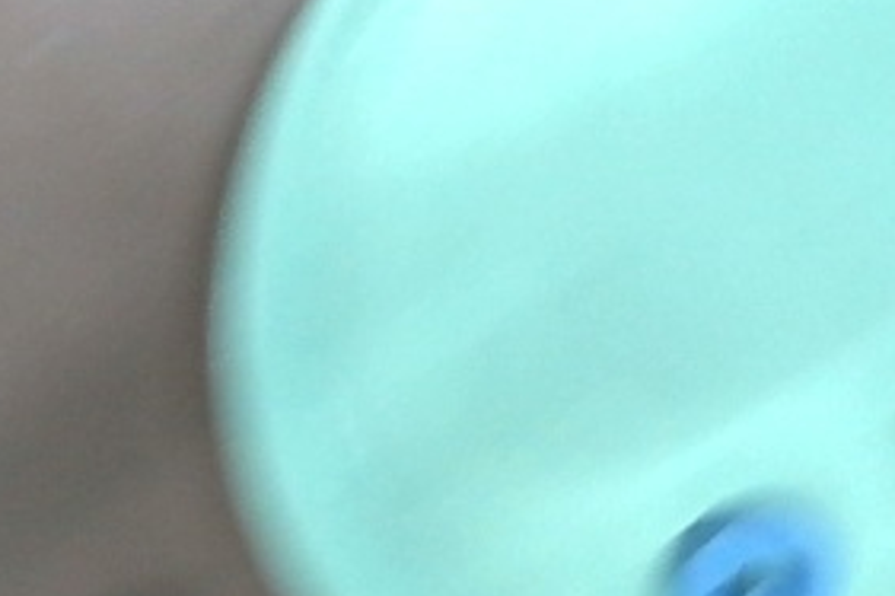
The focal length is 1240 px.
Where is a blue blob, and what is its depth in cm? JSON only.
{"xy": [756, 588], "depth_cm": 23.0}
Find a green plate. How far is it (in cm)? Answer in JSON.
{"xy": [867, 23], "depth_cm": 20.7}
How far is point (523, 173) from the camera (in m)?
0.210
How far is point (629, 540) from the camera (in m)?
0.229
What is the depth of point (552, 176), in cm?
21.0
